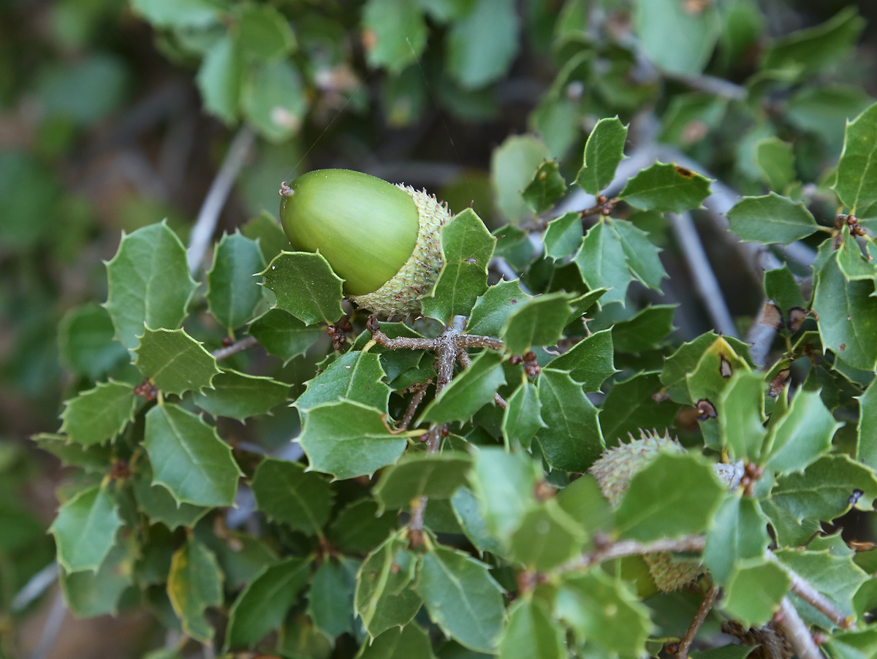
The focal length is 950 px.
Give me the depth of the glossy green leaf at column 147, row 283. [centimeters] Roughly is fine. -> 15
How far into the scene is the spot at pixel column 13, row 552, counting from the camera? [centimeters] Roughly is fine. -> 22
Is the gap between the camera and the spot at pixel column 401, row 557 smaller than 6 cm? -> no
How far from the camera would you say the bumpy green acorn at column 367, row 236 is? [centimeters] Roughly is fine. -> 13
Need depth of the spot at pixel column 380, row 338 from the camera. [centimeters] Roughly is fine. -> 13
